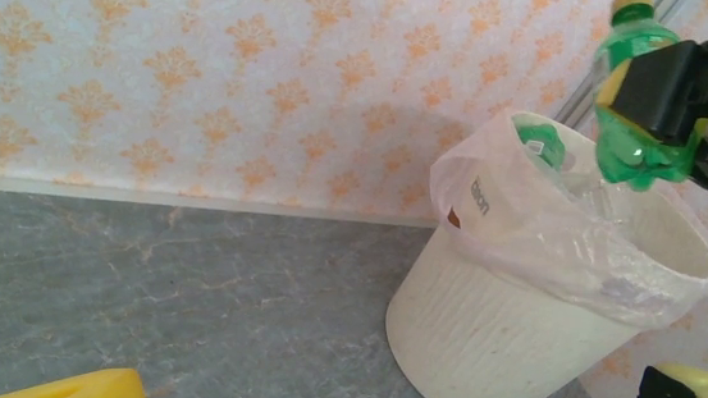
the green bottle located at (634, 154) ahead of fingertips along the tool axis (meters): 0.279
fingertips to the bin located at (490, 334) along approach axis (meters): 0.334
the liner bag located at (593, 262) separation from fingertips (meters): 0.373
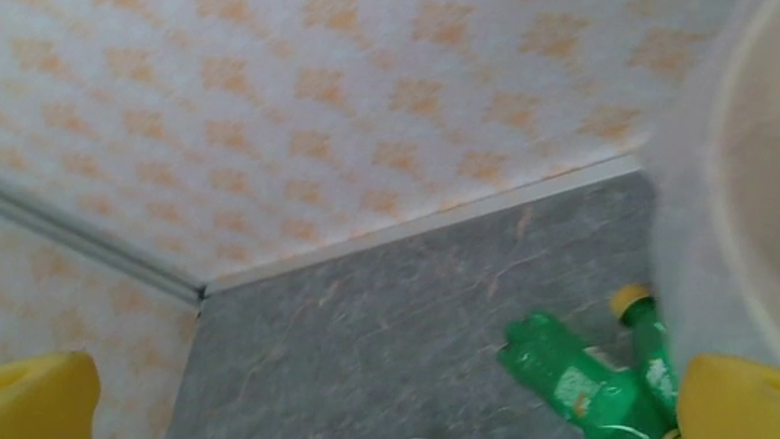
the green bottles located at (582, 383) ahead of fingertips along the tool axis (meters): 0.238
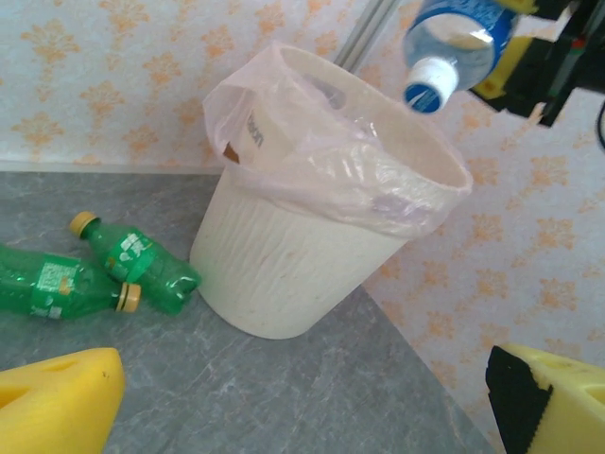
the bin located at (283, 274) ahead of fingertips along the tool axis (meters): 0.279
